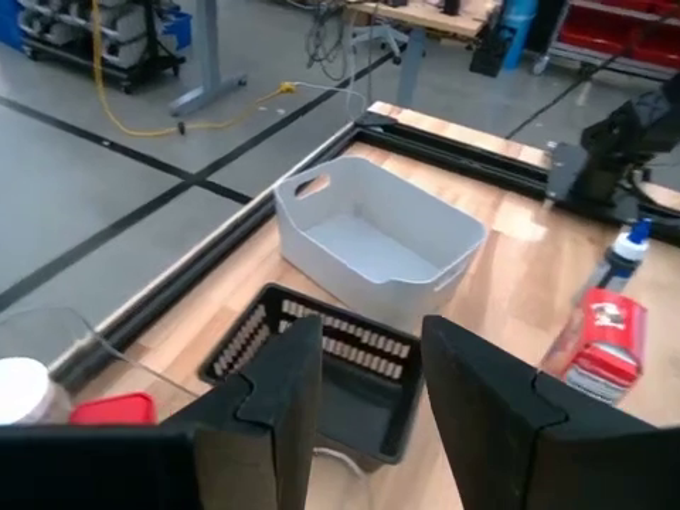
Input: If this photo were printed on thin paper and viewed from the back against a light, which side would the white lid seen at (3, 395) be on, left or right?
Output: right
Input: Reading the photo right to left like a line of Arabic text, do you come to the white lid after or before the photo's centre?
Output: after
